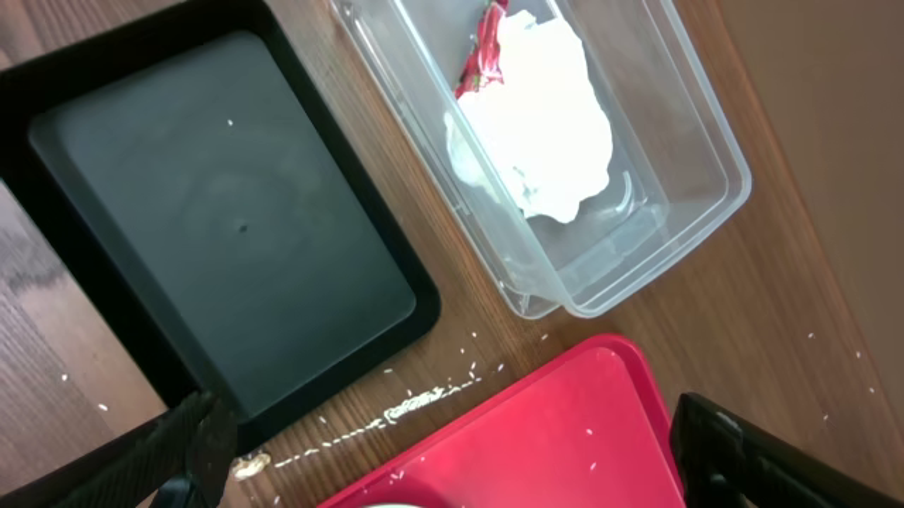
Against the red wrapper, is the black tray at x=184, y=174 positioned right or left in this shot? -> Left
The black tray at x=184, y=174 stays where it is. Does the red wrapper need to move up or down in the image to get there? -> Down
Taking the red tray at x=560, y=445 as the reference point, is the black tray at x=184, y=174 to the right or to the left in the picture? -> Left
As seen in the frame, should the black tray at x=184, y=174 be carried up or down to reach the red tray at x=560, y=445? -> Down
